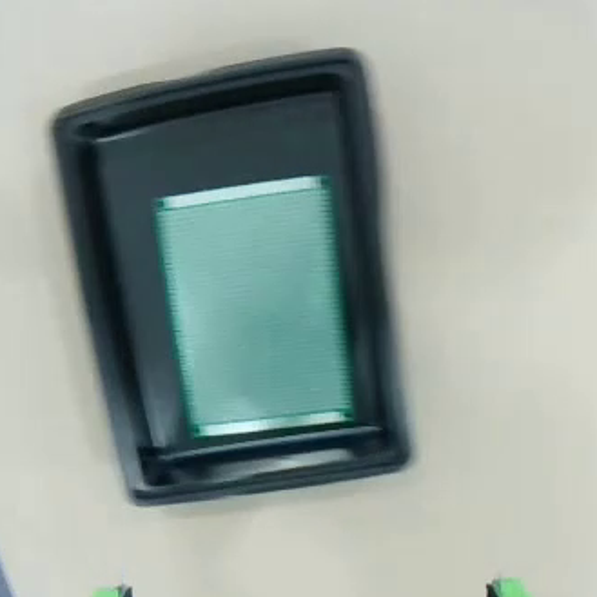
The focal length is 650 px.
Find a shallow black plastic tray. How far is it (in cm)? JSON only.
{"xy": [244, 115], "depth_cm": 27.6}
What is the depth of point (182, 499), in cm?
30.7
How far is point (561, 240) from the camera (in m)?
0.295
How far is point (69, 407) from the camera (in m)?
0.327
